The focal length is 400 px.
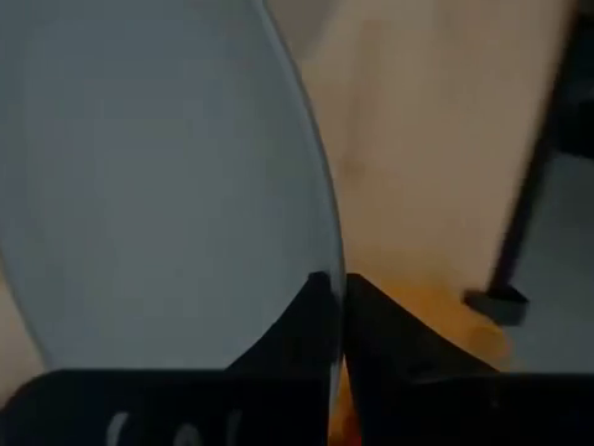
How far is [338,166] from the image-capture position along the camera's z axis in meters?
0.321

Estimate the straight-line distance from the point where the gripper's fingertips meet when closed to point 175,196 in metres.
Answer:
0.074

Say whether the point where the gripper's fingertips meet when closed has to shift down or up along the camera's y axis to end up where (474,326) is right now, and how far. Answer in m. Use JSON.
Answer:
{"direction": "down", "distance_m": 0.064}

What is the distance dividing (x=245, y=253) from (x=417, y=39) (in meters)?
0.235

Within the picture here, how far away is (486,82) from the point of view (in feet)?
1.009

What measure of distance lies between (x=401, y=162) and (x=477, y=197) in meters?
0.075

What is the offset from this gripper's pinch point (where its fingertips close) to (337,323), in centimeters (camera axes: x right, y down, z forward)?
(-0.3, 0.3, -1.8)

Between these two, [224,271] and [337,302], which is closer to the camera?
[337,302]

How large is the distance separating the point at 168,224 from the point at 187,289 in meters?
0.025

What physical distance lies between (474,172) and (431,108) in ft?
0.220

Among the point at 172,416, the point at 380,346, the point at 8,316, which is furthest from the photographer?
the point at 8,316

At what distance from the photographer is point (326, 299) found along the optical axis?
0.088 metres

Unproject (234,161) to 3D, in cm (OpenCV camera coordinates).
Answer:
(-2.0, -2.0, 13.1)

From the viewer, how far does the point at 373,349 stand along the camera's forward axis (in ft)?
0.234

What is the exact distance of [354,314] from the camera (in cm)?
8.4

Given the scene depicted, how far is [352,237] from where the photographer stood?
13.36 inches

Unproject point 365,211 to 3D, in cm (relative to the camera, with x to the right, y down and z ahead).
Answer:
(5.7, -1.0, 33.3)

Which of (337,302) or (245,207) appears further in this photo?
(245,207)

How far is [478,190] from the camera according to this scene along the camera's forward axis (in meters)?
0.335

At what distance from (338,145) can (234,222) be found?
0.636 ft

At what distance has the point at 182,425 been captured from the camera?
3.5cm

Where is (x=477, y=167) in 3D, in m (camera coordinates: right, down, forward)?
(0.149, -0.046, 0.329)

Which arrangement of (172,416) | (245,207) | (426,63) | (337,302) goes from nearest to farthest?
1. (172,416)
2. (337,302)
3. (245,207)
4. (426,63)

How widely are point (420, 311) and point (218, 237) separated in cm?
23.9

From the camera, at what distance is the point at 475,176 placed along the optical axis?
0.331m

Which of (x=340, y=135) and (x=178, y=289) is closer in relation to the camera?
(x=178, y=289)

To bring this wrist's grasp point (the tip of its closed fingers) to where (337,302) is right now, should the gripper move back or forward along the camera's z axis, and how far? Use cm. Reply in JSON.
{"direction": "back", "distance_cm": 1.8}
